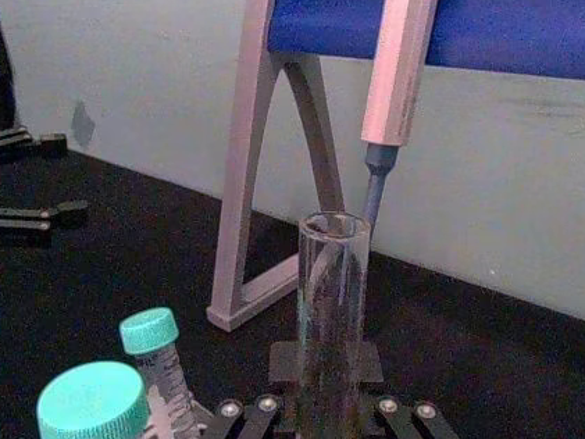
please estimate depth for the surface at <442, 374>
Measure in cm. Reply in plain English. In camera coordinates, the surface at <442, 374> has a depth of 36.6 cm.
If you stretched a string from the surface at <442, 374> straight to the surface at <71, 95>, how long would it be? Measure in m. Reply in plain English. The straight-line distance between the surface at <442, 374> and the surface at <71, 95> is 0.675 m.
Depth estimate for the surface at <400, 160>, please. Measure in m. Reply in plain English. The surface at <400, 160> lies at roughly 0.474 m from the camera.
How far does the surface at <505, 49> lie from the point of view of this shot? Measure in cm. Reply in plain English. The surface at <505, 49> sits 26.8 cm from the camera.
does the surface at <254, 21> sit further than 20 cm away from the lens Yes
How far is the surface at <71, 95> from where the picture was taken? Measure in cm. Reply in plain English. The surface at <71, 95> lies at roughly 80.3 cm from the camera.
